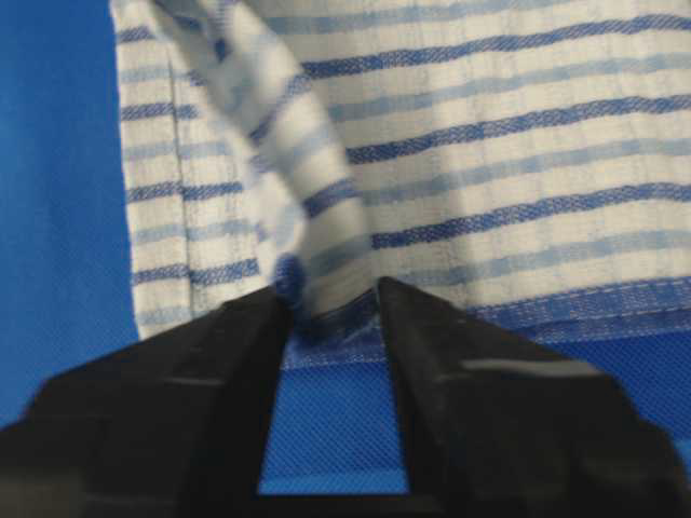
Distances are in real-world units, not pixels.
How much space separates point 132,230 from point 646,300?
0.486ft

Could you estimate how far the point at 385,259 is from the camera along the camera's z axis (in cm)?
20.3

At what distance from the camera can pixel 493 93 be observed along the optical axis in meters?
0.210

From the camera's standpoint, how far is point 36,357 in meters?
0.212

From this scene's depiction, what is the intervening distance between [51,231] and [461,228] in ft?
0.421

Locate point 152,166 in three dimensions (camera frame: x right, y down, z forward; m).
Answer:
(-0.058, -0.031, 0.215)

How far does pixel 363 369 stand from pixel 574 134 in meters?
0.091

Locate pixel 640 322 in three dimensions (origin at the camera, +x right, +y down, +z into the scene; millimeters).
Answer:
(83, 15, 195)

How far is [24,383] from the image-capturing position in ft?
0.690

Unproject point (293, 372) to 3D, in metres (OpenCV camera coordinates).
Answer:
(-0.014, 0.030, 0.205)

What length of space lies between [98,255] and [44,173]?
1.40 inches

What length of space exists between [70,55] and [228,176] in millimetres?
77

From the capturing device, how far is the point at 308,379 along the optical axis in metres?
0.204

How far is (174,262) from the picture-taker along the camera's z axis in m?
0.207

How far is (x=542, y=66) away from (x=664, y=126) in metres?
0.039

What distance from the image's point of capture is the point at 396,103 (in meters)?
0.215

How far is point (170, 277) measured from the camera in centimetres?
20.6

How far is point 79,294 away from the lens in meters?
0.215
